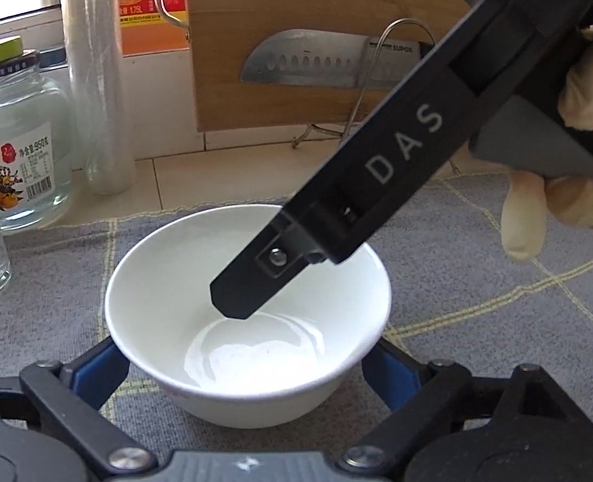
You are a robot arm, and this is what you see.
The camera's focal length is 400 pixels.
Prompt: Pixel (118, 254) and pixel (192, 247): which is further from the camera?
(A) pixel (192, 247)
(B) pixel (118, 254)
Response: (B) pixel (118, 254)

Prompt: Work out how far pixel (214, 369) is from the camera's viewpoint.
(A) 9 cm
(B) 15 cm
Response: (B) 15 cm

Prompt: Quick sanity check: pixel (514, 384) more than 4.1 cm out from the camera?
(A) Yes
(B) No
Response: (A) Yes

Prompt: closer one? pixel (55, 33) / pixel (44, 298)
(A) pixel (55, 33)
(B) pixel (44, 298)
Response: (B) pixel (44, 298)

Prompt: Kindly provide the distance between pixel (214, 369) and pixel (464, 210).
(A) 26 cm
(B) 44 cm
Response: (A) 26 cm

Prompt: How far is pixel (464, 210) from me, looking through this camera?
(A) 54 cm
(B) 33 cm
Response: (B) 33 cm

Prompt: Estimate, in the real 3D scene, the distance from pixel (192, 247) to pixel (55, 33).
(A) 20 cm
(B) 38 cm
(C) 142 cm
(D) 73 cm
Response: (B) 38 cm

